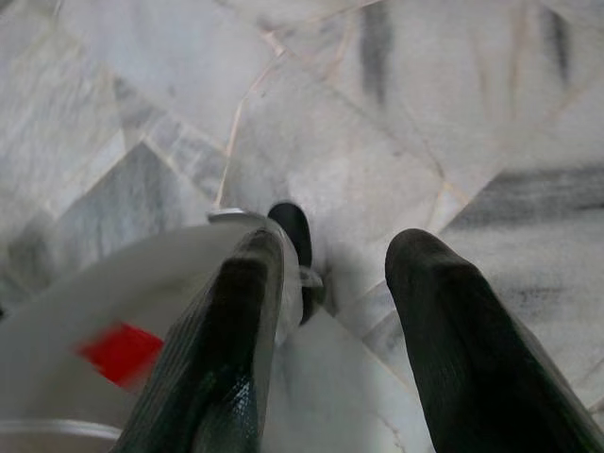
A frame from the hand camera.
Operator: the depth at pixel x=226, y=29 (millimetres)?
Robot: Approx. 628 mm.
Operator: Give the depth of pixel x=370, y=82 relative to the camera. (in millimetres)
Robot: Approx. 612 mm.
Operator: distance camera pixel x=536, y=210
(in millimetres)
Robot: Approx. 601 mm.
